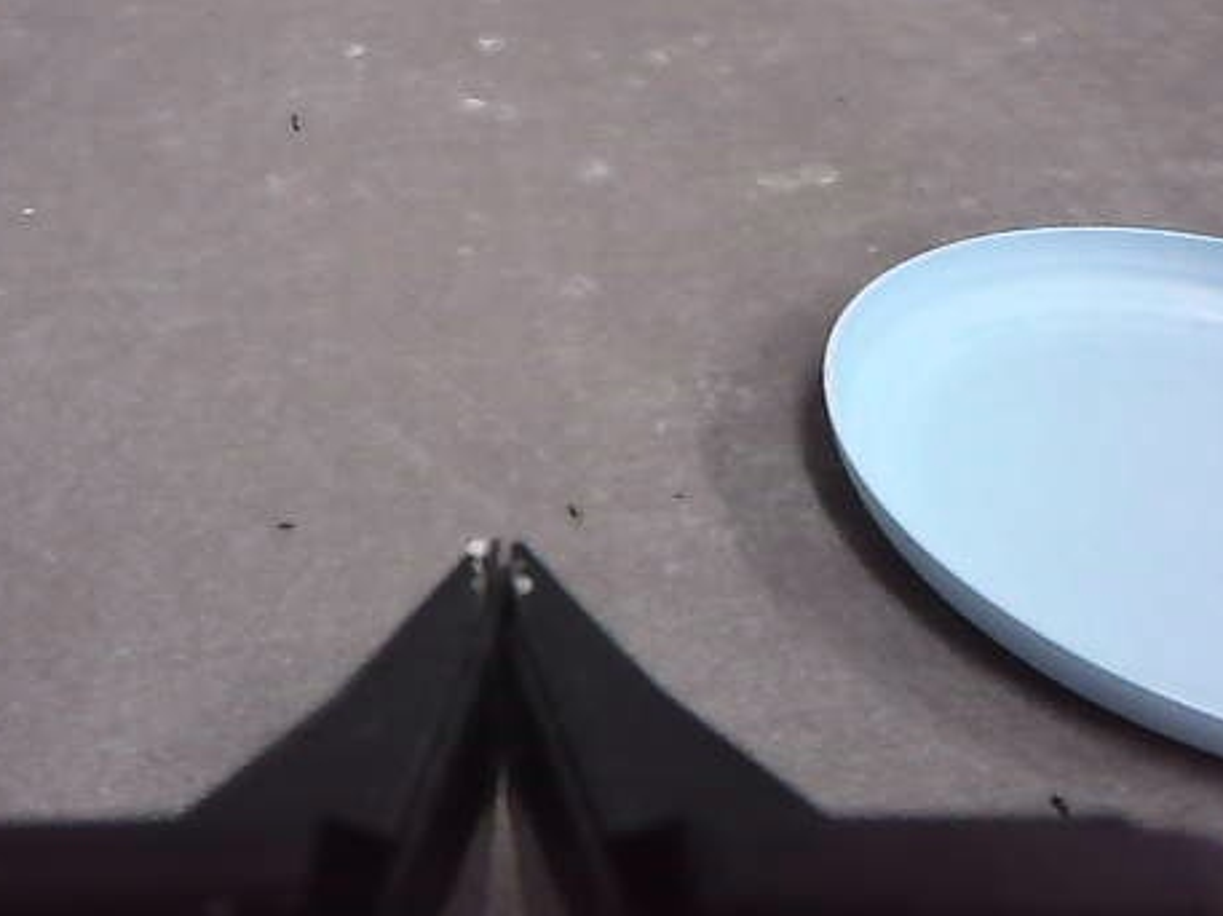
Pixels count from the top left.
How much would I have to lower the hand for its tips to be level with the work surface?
approximately 11.6 centimeters
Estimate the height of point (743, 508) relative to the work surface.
approximately 0.0 centimeters
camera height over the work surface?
approximately 21.1 centimeters
